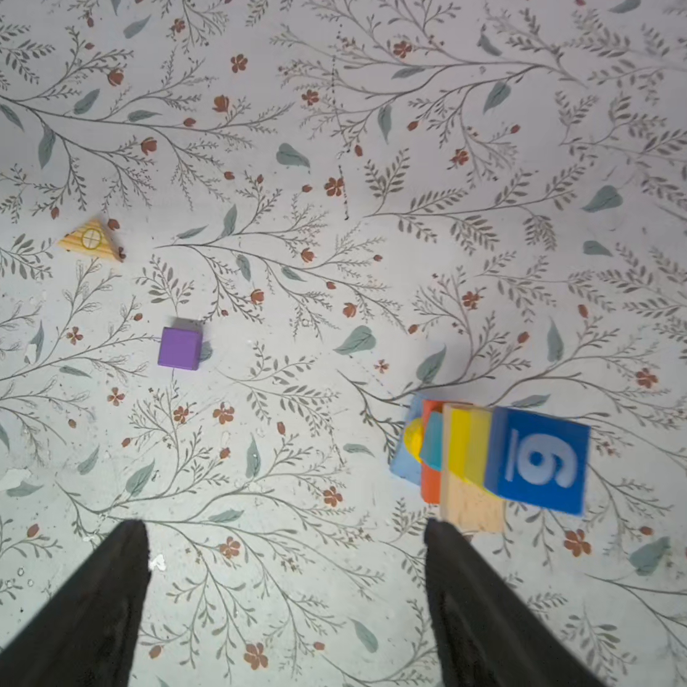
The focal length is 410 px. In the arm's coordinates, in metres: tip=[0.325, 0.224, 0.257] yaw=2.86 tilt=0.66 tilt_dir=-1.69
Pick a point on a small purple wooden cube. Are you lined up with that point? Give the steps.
Small purple wooden cube: pixel (181, 341)
Going straight down, the gripper lands at: (319, 435)
Offset right in the image ≈ -0.109 m
Offset up in the image ≈ 0.070 m
Image right, in the arm's axes = (cos(yaw), sin(yaw)) = (cos(2.86), sin(2.86)) = (-0.961, 0.278)
Image up, in the arm's axes = (-sin(yaw), cos(yaw)) = (-0.278, -0.961)
Move = offset right * image right + offset up * image up = -0.109 * (-0.961, 0.278) + 0.070 * (-0.278, -0.961) = (0.085, -0.098) m
New position = tip + move = (0.325, 0.224) + (0.085, -0.098) = (0.410, 0.126) m
Length of the move = sqrt(0.085^2 + (-0.098)^2) = 0.130 m
Lined up (within 0.02 m)? 0.130 >= 0.02, so no
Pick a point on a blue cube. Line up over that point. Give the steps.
Blue cube: pixel (539, 446)
Going straight down, the gripper lands at: (319, 435)
Offset right in the image ≈ 0.084 m
Offset up in the image ≈ 0.014 m (measured parallel to the ground, though from here the point appears below the landing spot)
Image right, in the arm's axes = (cos(yaw), sin(yaw)) = (cos(2.86), sin(2.86)) = (-0.961, 0.278)
Image up, in the arm's axes = (-sin(yaw), cos(yaw)) = (-0.278, -0.961)
Move = offset right * image right + offset up * image up = 0.084 * (-0.961, 0.278) + 0.014 * (-0.278, -0.961) = (-0.085, 0.010) m
New position = tip + move = (0.325, 0.224) + (-0.085, 0.010) = (0.240, 0.234) m
Length of the move = sqrt((-0.085)^2 + 0.010^2) = 0.086 m
Lined up already (within 0.02 m)? 0.086 >= 0.02, so no
